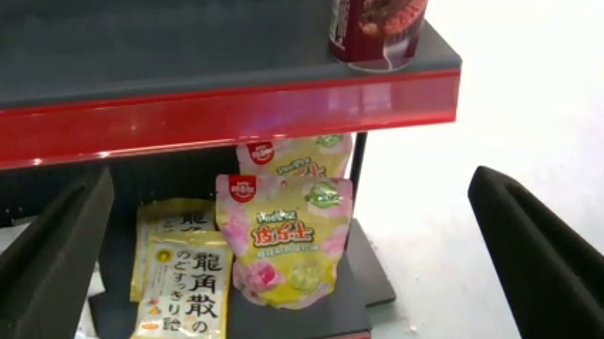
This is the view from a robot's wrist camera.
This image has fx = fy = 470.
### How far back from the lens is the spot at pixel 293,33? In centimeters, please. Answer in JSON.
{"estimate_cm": 40.1}

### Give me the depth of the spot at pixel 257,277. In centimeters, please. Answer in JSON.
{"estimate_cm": 65.8}

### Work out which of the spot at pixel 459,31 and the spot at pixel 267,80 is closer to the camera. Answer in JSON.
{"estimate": "spot at pixel 267,80"}

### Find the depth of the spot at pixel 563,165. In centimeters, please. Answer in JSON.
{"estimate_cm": 175.7}

